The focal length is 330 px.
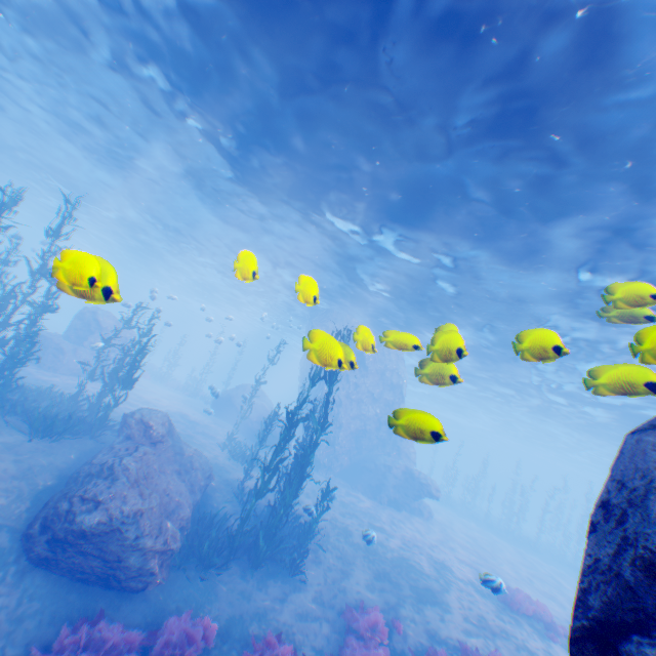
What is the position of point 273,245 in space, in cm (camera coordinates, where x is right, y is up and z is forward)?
(-360, 542, 2155)

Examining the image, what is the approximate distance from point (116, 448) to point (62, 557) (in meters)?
3.32

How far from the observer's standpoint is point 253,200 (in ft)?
56.1

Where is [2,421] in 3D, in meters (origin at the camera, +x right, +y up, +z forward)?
(-10.67, -3.07, 10.75)

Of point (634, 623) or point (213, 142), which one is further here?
point (213, 142)

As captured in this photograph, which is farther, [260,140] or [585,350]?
[585,350]

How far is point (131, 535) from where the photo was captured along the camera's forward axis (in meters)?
8.18

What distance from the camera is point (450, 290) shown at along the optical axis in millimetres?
17453

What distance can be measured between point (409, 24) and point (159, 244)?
32.1 meters

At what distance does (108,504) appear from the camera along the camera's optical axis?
8.21 metres

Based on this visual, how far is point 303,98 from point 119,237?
118 feet

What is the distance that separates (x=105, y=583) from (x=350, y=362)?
8.51 metres

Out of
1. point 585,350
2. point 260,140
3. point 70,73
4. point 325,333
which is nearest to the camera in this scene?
point 325,333

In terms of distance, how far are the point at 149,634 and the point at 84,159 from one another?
25243 mm

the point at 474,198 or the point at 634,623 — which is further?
the point at 474,198

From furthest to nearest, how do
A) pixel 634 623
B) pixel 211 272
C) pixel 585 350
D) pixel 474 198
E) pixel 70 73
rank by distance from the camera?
pixel 211 272 > pixel 585 350 > pixel 70 73 > pixel 474 198 > pixel 634 623

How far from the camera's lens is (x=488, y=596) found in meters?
14.3

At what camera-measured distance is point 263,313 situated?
2609cm

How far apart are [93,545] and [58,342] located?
17.8 m

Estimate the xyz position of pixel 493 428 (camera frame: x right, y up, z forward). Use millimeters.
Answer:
(28483, -17372, 56438)

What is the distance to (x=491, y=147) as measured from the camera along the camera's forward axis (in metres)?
9.02

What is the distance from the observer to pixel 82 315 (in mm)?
23688

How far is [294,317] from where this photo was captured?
38.8 meters
